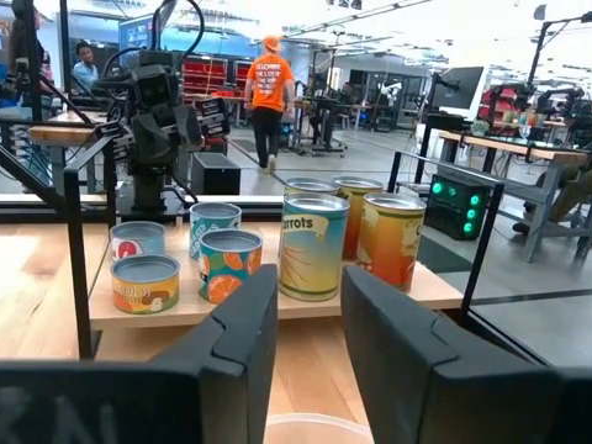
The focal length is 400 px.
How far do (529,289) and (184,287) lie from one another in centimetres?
282.2

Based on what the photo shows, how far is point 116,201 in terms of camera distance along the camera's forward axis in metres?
0.700

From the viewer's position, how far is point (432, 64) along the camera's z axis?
4779 millimetres

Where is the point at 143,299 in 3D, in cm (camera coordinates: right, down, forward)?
(-14.1, 7.1, 35.6)

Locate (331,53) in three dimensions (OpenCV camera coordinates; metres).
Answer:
(0.435, -2.129, 5.024)

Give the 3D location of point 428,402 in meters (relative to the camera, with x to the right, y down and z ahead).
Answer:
(0.020, 0.028, 0.062)

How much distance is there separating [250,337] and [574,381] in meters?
0.044

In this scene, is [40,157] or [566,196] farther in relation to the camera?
[566,196]

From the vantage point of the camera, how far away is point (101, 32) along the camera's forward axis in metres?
3.675

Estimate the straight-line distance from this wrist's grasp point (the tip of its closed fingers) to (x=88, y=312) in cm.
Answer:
29.4

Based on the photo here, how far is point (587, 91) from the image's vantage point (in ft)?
11.345

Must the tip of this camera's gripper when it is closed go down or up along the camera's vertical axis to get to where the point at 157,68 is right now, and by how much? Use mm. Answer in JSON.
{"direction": "up", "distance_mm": 234}

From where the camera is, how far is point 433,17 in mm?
4455

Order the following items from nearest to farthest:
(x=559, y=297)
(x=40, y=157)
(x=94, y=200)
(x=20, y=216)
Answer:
(x=20, y=216)
(x=94, y=200)
(x=40, y=157)
(x=559, y=297)

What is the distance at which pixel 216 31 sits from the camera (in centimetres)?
468.2

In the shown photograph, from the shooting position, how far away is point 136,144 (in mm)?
553

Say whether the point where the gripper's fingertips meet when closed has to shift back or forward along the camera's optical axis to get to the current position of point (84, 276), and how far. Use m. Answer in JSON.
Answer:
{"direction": "forward", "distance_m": 0.208}

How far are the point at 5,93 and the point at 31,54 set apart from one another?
0.242 m

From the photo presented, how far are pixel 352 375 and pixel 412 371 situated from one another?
0.327 m

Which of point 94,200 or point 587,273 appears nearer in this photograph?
point 94,200

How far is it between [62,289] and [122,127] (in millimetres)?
232

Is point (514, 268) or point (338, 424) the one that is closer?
point (338, 424)

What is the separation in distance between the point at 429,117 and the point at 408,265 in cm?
298.2

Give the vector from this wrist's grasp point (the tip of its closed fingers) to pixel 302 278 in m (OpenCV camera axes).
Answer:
(0.003, 0.040, 0.301)

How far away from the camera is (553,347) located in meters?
2.068

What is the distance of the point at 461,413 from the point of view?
0.175 ft

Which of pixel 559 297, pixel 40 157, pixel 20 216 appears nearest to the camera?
pixel 20 216
